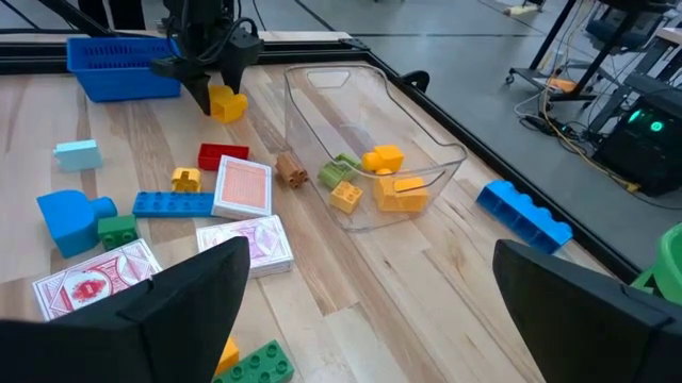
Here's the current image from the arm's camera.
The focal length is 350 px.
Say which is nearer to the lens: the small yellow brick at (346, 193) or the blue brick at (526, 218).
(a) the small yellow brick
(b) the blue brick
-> (a)
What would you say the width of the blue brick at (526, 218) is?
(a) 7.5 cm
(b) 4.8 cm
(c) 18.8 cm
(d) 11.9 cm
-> (b)
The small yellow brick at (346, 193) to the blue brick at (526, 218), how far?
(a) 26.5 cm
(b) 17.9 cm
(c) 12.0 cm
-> (a)
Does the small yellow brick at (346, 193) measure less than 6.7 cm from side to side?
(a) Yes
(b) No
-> (a)
